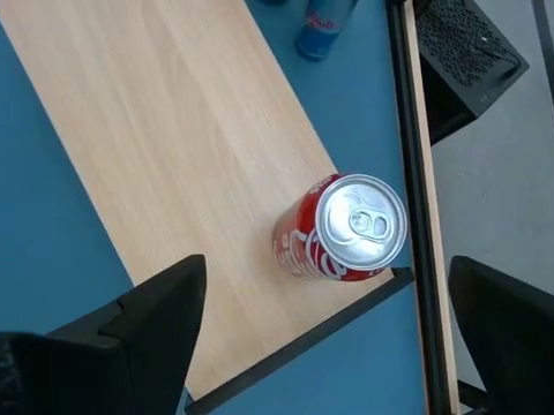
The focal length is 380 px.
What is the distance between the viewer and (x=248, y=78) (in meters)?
0.34

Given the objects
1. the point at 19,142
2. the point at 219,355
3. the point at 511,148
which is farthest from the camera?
the point at 511,148

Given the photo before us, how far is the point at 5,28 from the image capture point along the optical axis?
310 millimetres

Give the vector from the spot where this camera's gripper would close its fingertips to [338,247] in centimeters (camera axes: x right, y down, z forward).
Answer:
(1.8, 0.2, 9.2)

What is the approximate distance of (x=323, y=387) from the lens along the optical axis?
442mm

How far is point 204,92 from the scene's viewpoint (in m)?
0.33

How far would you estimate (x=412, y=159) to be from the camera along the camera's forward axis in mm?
476

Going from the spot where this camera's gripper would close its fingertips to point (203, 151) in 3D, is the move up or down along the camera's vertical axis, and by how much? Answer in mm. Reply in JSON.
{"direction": "up", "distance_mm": 67}

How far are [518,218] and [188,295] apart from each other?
165.7 centimetres

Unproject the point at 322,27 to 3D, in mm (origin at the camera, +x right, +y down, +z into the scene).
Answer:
(55, -218, 447)

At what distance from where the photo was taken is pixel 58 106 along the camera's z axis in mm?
308

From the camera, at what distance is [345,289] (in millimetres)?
317

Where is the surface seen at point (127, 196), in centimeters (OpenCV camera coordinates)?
(-12.0, -0.9, 30.6)

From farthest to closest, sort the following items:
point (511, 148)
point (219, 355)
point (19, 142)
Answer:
point (511, 148) → point (19, 142) → point (219, 355)

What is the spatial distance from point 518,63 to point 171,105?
0.95 metres

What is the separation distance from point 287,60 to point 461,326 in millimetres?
468

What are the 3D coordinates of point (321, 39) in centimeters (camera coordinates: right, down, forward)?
(5.6, -21.3, 46.9)

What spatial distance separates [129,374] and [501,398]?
7.8 centimetres

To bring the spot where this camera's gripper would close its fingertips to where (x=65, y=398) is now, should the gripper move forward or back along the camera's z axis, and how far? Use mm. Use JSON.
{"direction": "back", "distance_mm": 58}

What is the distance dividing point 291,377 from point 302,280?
0.609 feet

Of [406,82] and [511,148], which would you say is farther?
[511,148]

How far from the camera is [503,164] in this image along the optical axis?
1.46 meters

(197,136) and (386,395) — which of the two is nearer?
(197,136)

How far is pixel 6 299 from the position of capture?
1.257 ft

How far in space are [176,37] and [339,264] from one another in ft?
0.84

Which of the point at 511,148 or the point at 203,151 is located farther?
the point at 511,148

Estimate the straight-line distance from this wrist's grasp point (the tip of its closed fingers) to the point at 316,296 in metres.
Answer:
0.21
